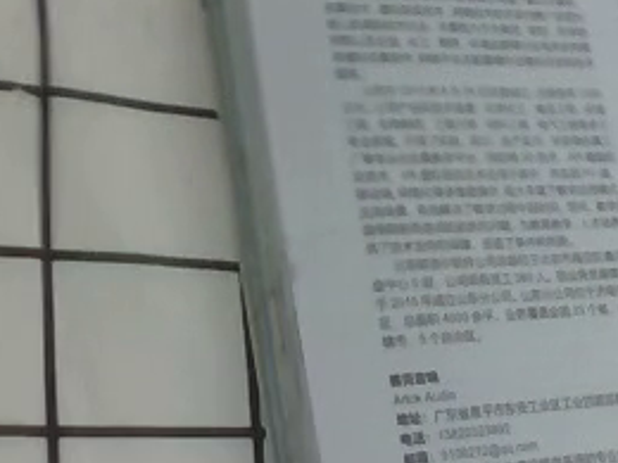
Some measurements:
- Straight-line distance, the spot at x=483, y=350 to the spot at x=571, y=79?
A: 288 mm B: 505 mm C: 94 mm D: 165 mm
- C: 94 mm
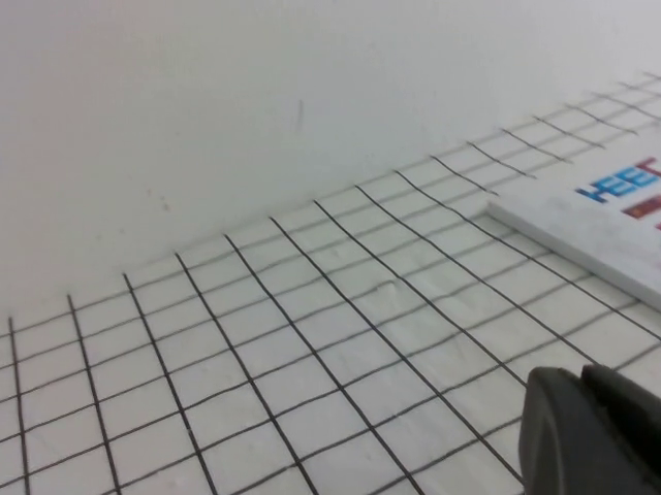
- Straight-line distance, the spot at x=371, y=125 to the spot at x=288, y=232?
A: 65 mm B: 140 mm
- B: 140 mm
